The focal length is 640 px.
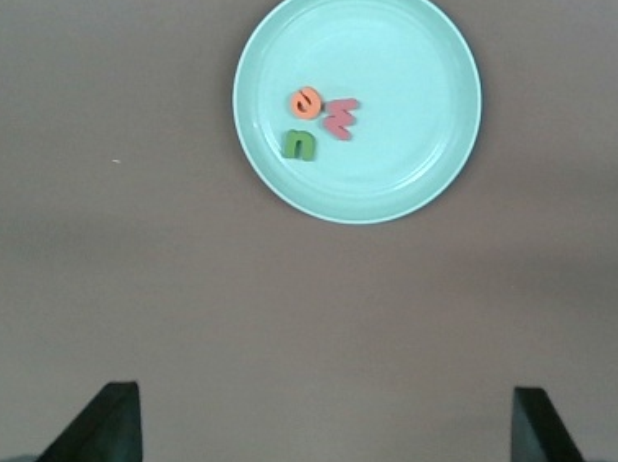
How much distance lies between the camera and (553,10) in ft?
1.573

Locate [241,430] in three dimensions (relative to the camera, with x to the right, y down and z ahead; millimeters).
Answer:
(-64, 191, 639)

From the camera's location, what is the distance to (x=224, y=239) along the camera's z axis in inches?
22.63

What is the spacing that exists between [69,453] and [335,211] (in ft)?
1.378

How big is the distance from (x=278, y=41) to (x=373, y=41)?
3.00 inches

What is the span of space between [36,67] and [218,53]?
0.154 m

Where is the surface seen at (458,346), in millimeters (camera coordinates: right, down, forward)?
(139, 107, 585)

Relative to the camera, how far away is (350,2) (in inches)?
19.07

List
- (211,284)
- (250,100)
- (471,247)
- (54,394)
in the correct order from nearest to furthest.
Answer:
1. (250,100)
2. (471,247)
3. (211,284)
4. (54,394)

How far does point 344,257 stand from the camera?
0.568 m

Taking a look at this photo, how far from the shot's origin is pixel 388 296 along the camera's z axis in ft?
1.891

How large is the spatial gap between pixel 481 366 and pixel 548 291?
9.5 cm

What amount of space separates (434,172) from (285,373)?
0.784 ft

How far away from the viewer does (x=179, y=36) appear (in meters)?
0.519

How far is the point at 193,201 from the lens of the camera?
0.566 m

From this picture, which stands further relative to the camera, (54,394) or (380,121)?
(54,394)

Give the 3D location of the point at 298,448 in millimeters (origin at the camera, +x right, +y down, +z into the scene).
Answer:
(-9, 210, 639)

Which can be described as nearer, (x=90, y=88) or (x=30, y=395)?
(x=90, y=88)

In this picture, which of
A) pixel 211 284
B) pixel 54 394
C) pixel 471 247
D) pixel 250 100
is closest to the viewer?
pixel 250 100

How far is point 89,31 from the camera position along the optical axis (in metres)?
0.525

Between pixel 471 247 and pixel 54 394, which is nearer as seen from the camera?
pixel 471 247

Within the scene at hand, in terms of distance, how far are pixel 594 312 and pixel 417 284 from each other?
16.4 cm

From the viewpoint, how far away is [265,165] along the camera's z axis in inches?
20.88
